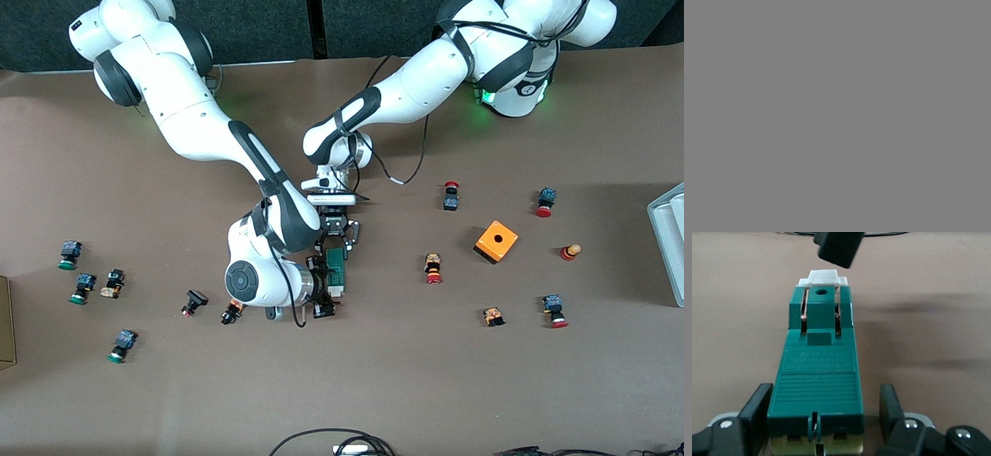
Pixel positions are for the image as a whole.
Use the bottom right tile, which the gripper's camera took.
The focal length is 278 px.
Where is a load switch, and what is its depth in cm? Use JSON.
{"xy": [819, 375], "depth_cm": 14.3}
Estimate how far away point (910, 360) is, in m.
0.203
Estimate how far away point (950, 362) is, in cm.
20.0
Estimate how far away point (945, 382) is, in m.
0.182
